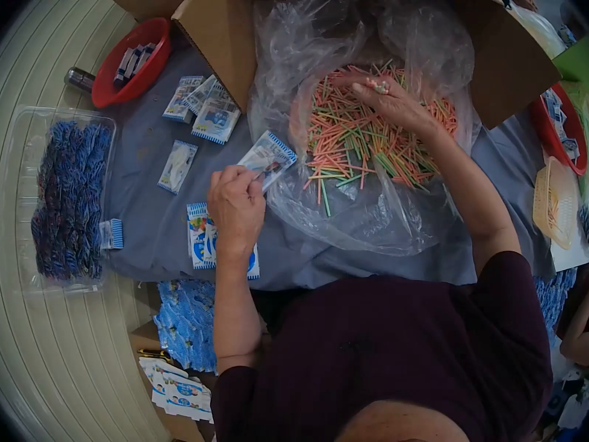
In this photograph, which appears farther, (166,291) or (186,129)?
(166,291)

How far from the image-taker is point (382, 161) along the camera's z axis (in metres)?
0.341

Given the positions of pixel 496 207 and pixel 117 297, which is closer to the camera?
pixel 496 207

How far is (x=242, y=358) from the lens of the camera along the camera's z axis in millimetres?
292

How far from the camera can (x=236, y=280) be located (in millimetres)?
300

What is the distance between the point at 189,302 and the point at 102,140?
52.5 cm

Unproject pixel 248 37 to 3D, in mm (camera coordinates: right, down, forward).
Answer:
(-77, -301, 278)

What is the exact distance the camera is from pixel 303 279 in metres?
0.366

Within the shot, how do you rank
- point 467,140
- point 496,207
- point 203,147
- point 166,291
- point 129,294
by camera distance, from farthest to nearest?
point 129,294
point 166,291
point 203,147
point 467,140
point 496,207

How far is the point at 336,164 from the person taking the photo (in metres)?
0.364

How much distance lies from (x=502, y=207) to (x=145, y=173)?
0.665 metres

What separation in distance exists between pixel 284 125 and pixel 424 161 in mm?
250

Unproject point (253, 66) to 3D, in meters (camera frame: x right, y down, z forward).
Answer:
(-0.072, -0.271, 0.326)

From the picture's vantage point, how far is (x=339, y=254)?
359 millimetres

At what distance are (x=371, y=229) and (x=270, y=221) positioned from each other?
16.4 cm

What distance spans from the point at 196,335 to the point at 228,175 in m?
0.542

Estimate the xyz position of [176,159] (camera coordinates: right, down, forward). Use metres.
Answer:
(-0.243, -0.127, 0.410)

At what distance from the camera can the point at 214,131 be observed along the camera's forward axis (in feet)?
1.211

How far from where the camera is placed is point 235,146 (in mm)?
395

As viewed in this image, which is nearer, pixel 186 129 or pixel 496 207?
pixel 496 207

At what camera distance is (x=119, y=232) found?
1.396ft

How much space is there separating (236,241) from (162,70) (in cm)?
49.8

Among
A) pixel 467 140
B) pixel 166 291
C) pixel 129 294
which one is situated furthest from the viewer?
pixel 129 294
